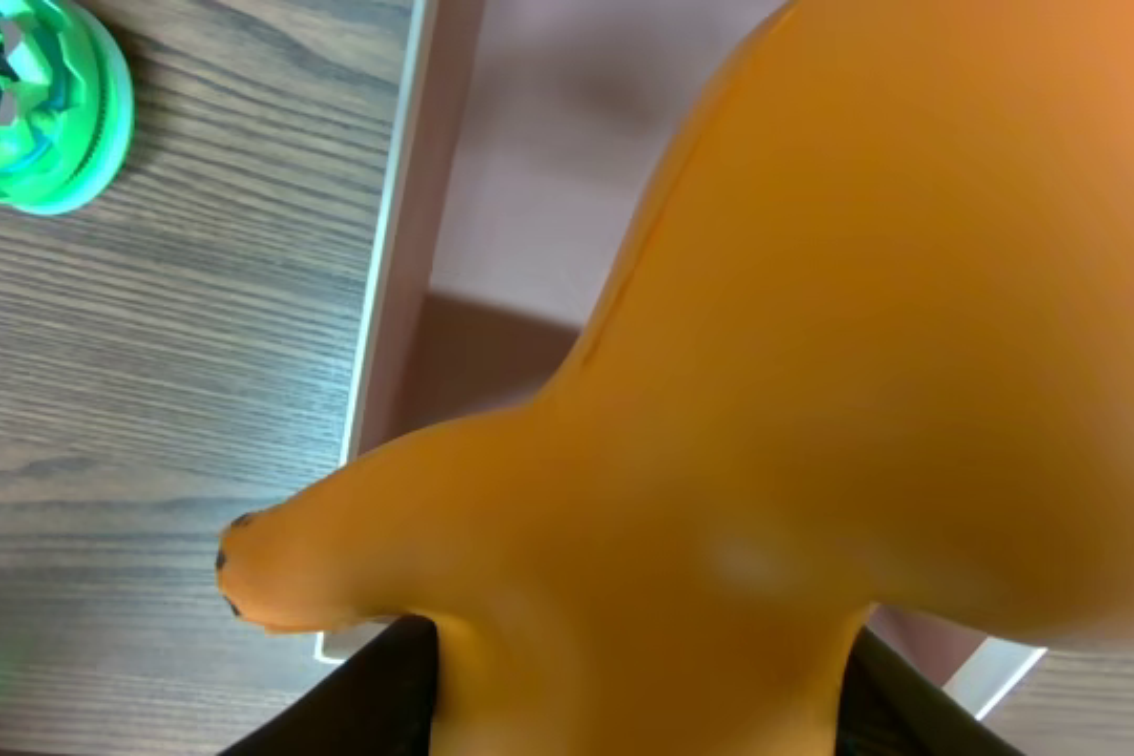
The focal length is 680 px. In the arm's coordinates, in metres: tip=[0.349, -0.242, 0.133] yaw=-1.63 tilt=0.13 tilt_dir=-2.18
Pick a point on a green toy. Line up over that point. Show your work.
Green toy: pixel (49, 93)
Where the gripper would land: (588, 267)
Error right in the picture ≈ -0.119 m
Error up in the picture ≈ 0.056 m
Picture right, in the arm's axes = (cos(yaw), sin(yaw)) = (cos(-1.63), sin(-1.63)) = (-0.059, -0.998)
Picture up, in the arm's axes = (-sin(yaw), cos(yaw)) = (0.998, -0.059)
Move = error right · picture right + error up · picture up = -0.119 · (-0.059, -0.998) + 0.056 · (0.998, -0.059) = (0.063, 0.115) m
Goal = tip + move = (0.349, -0.242) + (0.063, 0.115) = (0.412, -0.127) m
Distance to move = √(0.063² + 0.115²) = 0.131 m
Lined up already (within 0.02 m)? 0.131 ≥ 0.02, so no
